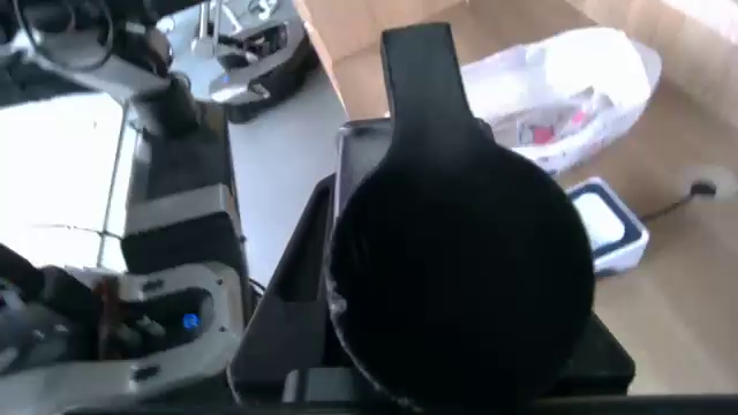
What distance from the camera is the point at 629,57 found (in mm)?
461

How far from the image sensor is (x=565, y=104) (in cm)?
55.9

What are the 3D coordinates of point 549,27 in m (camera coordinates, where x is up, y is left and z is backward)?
(0.329, -0.333, -0.695)

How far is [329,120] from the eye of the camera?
1818 mm

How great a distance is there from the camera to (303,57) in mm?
1849

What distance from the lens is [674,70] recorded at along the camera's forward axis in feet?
1.662

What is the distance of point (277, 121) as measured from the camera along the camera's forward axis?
1.914 m

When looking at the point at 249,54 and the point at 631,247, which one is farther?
the point at 249,54

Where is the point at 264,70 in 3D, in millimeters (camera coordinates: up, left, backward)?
(648, 502, -1820)

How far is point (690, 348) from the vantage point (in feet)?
1.230

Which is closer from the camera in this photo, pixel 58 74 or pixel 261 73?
pixel 58 74

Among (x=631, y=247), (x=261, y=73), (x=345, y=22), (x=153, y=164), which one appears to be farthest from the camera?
(x=261, y=73)

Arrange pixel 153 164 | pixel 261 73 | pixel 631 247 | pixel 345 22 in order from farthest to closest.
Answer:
1. pixel 261 73
2. pixel 345 22
3. pixel 153 164
4. pixel 631 247

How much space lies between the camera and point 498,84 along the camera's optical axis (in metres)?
0.575

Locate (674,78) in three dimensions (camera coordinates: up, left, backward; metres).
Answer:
(0.172, -0.416, -0.513)

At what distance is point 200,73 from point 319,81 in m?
0.658

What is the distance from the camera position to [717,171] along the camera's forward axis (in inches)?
18.21

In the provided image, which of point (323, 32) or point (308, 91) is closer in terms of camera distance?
point (323, 32)

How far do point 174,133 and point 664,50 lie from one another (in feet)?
2.288

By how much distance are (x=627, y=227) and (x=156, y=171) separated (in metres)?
0.588

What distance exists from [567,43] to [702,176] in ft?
0.787

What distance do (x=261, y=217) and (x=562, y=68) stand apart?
50.48 inches

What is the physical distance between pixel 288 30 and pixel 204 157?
5.284 feet
